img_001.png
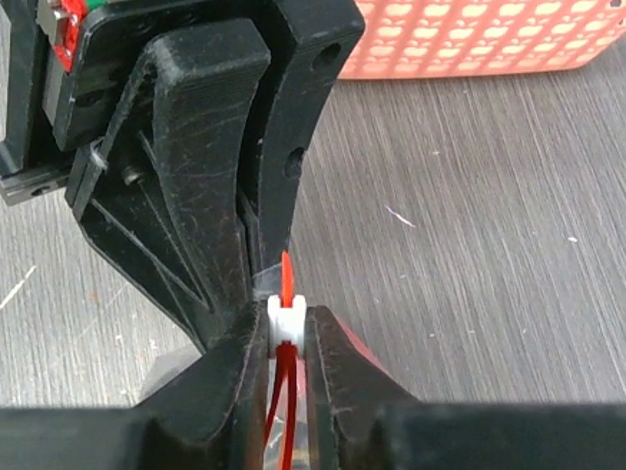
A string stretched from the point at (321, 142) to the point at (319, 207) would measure 4.8 centimetres.
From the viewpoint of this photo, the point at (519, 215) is 40.0 centimetres away.
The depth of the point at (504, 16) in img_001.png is 33.3 centimetres.
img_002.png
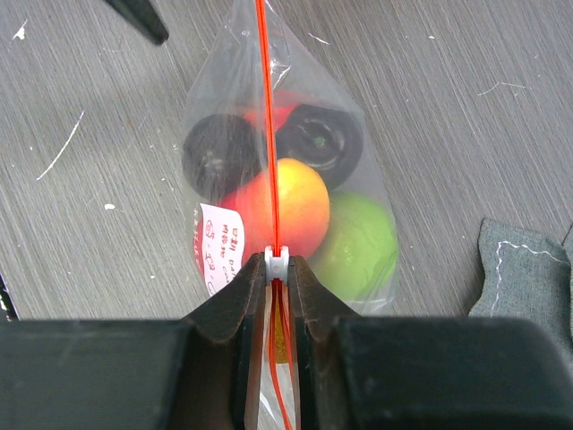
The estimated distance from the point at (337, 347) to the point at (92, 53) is 40.3 centimetres.
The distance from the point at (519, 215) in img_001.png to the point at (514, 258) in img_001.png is 3.2 centimetres.
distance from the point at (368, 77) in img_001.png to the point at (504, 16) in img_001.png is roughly 10.3 centimetres
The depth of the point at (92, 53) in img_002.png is 34.4 centimetres.
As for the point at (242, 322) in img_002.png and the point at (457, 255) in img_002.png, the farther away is the point at (457, 255) in img_002.png.
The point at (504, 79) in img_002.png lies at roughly 38.0 centimetres from the camera.
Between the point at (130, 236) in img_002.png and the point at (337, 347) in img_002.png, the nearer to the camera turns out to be the point at (337, 347) in img_002.png.
